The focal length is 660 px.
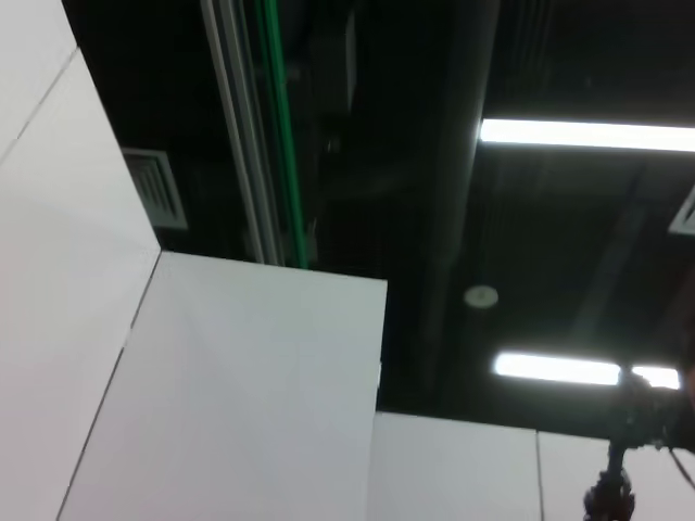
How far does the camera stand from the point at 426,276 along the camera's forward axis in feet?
11.655

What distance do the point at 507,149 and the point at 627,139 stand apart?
51.2cm

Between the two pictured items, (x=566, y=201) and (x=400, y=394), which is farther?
(x=400, y=394)

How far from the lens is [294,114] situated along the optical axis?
108.96 inches

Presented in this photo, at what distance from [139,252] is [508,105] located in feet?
6.970

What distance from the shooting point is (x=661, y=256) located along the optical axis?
325.7 centimetres

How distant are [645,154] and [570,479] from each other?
1.860 m

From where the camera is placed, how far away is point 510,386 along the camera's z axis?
13.691 feet

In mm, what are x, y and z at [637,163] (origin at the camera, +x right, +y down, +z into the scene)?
(1285, -436, 2883)

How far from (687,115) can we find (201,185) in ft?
6.756

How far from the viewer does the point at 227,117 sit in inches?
100.85

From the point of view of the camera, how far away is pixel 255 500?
2.854 feet

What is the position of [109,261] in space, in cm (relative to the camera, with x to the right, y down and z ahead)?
(-33.0, -0.4, 95.0)

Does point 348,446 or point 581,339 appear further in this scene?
point 581,339

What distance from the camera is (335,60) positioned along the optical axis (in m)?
2.554

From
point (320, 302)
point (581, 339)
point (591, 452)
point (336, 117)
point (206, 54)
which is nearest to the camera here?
point (320, 302)

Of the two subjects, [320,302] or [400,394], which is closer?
[320,302]

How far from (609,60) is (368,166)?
3.561 ft

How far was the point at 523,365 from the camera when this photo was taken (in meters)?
3.343

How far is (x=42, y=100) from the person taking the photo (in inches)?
30.21

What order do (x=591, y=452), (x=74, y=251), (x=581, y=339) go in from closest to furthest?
(x=74, y=251) → (x=591, y=452) → (x=581, y=339)

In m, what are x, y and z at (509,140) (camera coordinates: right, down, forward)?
(0.696, -0.507, 2.724)

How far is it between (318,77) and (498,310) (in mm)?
1819
